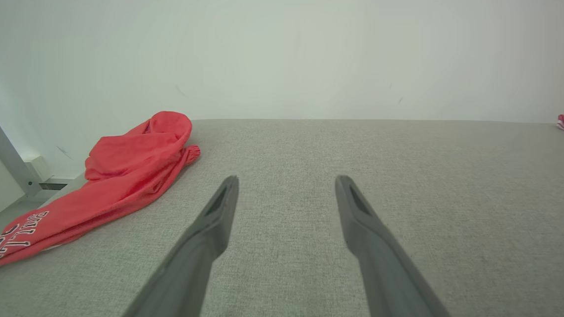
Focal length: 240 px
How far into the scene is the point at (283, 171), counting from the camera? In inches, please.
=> 12.2 inches
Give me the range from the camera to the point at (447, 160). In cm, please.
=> 31.9 centimeters
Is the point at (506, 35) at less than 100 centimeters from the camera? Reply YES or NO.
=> YES
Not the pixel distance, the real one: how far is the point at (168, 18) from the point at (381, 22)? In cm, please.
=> 49.6 centimeters
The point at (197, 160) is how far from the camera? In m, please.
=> 0.349 meters
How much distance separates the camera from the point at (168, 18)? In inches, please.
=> 23.0 inches
